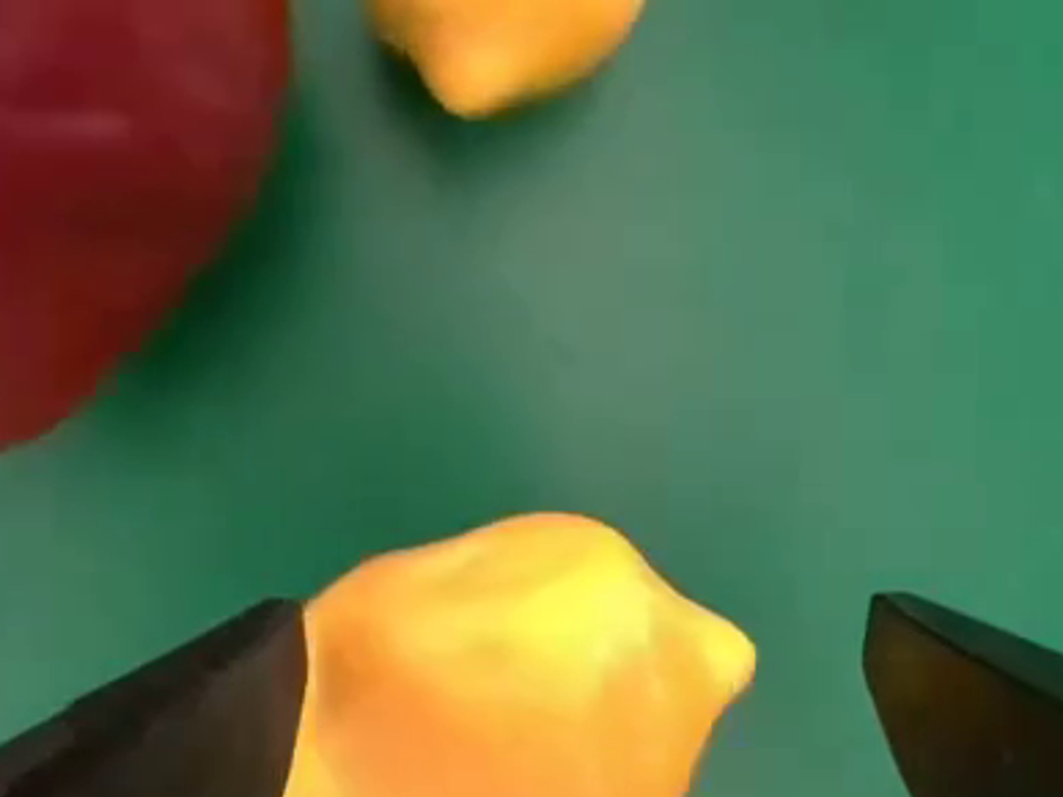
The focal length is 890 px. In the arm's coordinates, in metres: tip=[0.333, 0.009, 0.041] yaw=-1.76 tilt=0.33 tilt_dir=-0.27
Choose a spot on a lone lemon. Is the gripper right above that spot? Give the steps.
Lone lemon: pixel (498, 707)
Spot straight below the gripper: (561, 628)
Error right in the picture ≈ -0.008 m
Error up in the picture ≈ -0.011 m
Picture right, in the arm's axes = (cos(yaw), sin(yaw)) = (cos(-1.76), sin(-1.76)) = (-0.188, -0.982)
Picture up, in the arm's axes = (-sin(yaw), cos(yaw)) = (0.982, -0.188)
Move = error right × picture right + error up × picture up = -0.008 × (-0.188, -0.982) + (-0.011) × (0.982, -0.188) = (-0.009, 0.010) m
Target = tip + move = (0.333, 0.009) + (-0.009, 0.010) = (0.324, 0.019) m
Distance to move = √((-0.009)² + 0.010²) = 0.013 m
Lined up (within 0.02 m)? 0.013 < 0.02, so yes
